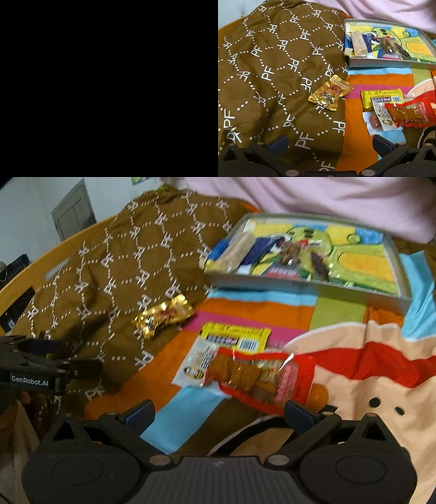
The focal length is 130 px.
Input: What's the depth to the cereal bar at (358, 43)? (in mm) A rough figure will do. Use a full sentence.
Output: Measured from the camera, the cereal bar at (358, 43) is 355 mm away.
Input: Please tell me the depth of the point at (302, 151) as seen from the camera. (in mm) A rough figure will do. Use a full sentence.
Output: The point at (302, 151) is at a depth of 189 mm.
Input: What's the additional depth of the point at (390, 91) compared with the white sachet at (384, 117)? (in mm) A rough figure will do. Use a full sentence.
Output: The distance from the camera to the point at (390, 91) minus the distance to the white sachet at (384, 117) comes out to 52 mm.
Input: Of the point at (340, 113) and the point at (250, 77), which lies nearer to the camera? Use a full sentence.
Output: Between the point at (340, 113) and the point at (250, 77), the one closer to the camera is the point at (250, 77).
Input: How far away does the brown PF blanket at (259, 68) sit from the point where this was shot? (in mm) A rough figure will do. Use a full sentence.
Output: The z-distance from the camera to the brown PF blanket at (259, 68) is 283 mm.
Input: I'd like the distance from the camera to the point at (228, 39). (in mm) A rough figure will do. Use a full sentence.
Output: The camera is separated from the point at (228, 39) by 274 mm.
